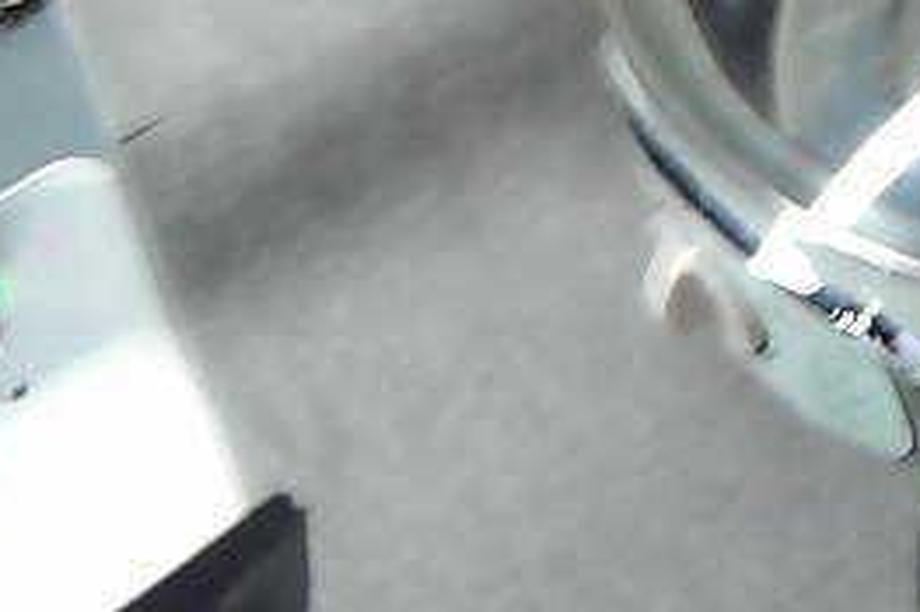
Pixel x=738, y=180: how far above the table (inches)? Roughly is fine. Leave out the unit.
5
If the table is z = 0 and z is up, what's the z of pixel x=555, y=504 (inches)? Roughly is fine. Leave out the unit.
0
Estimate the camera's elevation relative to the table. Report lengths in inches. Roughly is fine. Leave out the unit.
16
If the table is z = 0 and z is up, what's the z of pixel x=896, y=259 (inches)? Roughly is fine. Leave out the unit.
5
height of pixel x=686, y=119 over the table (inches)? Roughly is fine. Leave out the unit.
5
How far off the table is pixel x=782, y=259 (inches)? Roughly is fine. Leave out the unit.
5
